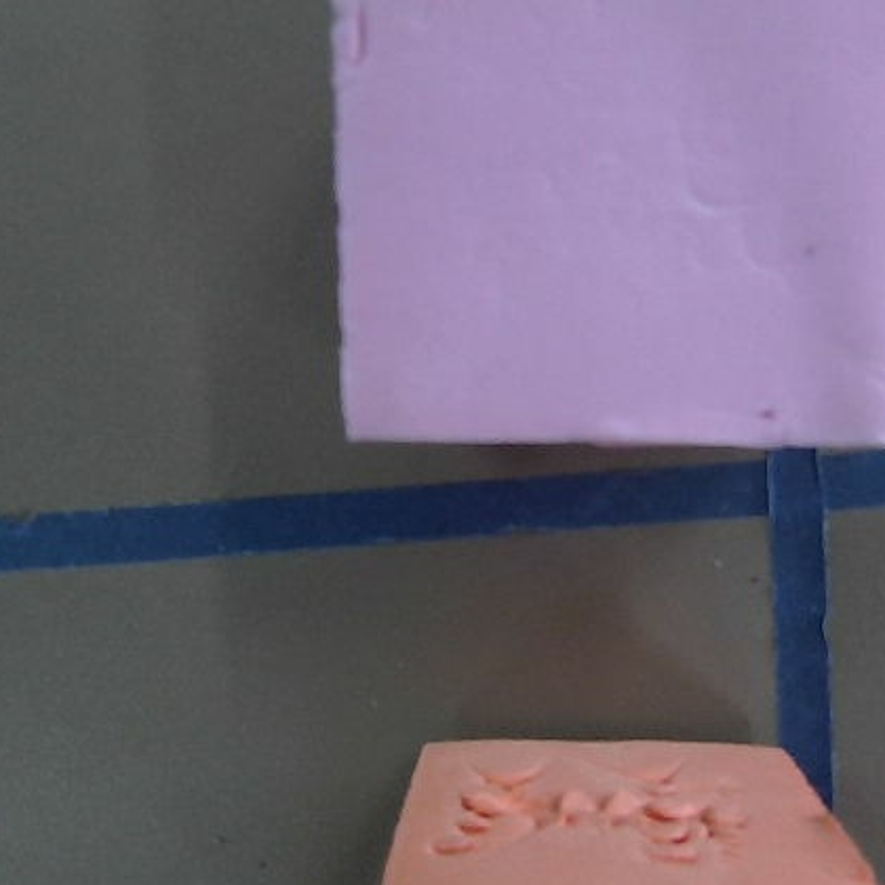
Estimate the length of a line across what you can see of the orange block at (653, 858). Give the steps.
Real span ≈ 6.1 cm
Edges: (388, 858), (864, 858)
Apparent span = 864 - 388 = 476 px
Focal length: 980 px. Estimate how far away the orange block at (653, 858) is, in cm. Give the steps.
Distance from the camera = focal length * real span / apparent span = 980 * 6.1 / 476 = 12.6 cm
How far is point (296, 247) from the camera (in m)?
0.162
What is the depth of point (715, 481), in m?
0.169
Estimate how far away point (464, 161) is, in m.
0.104
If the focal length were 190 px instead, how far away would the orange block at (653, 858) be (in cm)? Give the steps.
Distance from the camera = focal length * real span / apparent span = 190 * 6.1 / 476 = 2.4 cm
